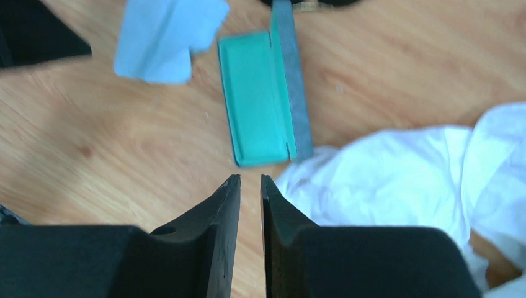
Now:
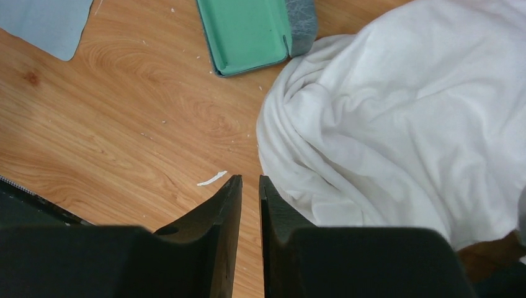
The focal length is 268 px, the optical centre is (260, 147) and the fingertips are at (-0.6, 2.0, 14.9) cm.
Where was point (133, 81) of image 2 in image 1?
[169, 162]
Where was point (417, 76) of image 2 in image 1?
[375, 183]
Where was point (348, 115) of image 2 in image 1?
[329, 204]
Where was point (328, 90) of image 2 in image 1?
[317, 187]
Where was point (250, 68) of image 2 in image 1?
[260, 163]
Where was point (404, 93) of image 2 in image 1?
[367, 192]
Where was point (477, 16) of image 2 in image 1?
[410, 149]
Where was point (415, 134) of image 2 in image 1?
[375, 220]
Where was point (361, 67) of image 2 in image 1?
[339, 175]
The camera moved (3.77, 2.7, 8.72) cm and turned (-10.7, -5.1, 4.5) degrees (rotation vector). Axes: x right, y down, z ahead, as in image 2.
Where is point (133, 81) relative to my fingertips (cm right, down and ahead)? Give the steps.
In image 1: (169, 162)
Lens distortion: small
With the camera's turn undone = (169, 162) rotated by (10.7, 5.1, -4.5) degrees = (194, 118)
Parallax in x = 194 - 133 = 61 px
Pixels from centre = 194 - 260 = -66 px
Depth = (focal length * move right - pixels from centre * move ahead) / parallax = (268 * 3.77 - (-66) * 8.72) / 61 = (1010.36 - (-575.52)) / 61 = 1585.88 / 61 = 26.0 cm
Right of the camera = (x - centre x) * depth / focal length = (133 - 260) * 26.0 / 268 = -12.3 cm
Down from the camera = (y - centre y) * depth / focal length = (81 - 147) * 26.0 / 268 = -6.4 cm
From the fingertips = (right, down, depth) - fingertips = (-12.3, -6.4, 26.0) - (-0.6, 2.0, 14.9) = (-11.7, -8.4, 11.1) cm
Would closing now pinch that exact spot? no
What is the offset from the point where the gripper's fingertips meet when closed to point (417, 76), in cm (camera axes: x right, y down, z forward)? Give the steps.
In image 1: (375, 183)
Lens distortion: small
With the camera's turn undone = (375, 183) rotated by (10.7, 5.1, -4.5) degrees = (404, 123)
Parallax in y = 123 - 76 = 47 px
Pixels from centre = 123 - 147 = -24 px
Depth = (focal length * move down - pixels from centre * move ahead) / parallax = (268 * 2.7 - (-24) * 8.72) / 47 = (723.6 - (-209.28)) / 47 = 932.88 / 47 = 19.8 cm
Right of the camera = (x - centre x) * depth / focal length = (417 - 260) * 19.8 / 268 = 11.6 cm
Down from the camera = (y - centre y) * depth / focal length = (76 - 147) * 19.8 / 268 = -5.2 cm
From the fingertips = (right, down, depth) - fingertips = (11.6, -5.2, 19.8) - (-0.6, 2.0, 14.9) = (12.2, -7.2, 4.9) cm
Would closing now pinch that exact spot? no
